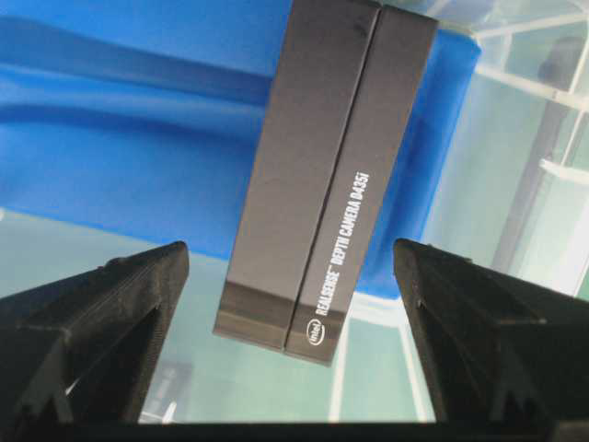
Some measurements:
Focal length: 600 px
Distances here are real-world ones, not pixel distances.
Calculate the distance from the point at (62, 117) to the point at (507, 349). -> 29.4 centimeters
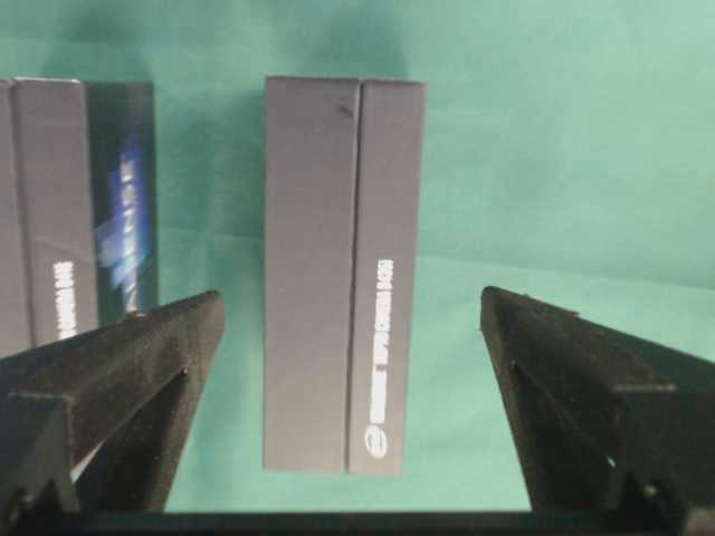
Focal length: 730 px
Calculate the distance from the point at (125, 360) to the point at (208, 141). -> 22.7 centimeters
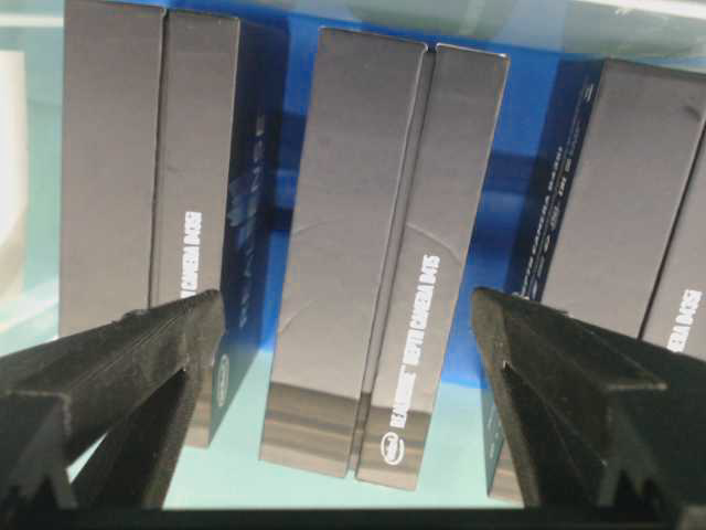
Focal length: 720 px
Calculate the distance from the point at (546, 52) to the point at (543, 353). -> 18.9 centimeters
